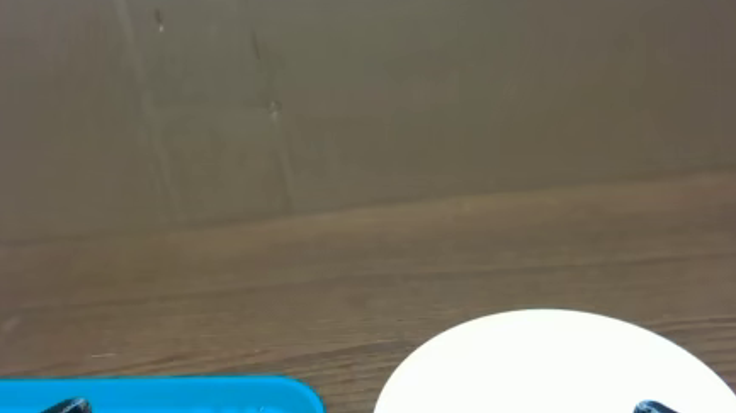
- Report the depth value at point (390, 340). Report lengths in millimeters.
- 402 mm
- Which is closest to the camera between point (313, 247) and point (215, 211)?
- point (313, 247)
- What's the depth of point (439, 395) in this frame? Report lengths in millimeters.
- 329 mm
- Give the depth of point (339, 150) relative to the camera. Report lengths in millimeters.
- 603 mm
- Okay, how far behind point (155, 347) does point (330, 220) sit? Report lengths in millimeters.
- 168 mm
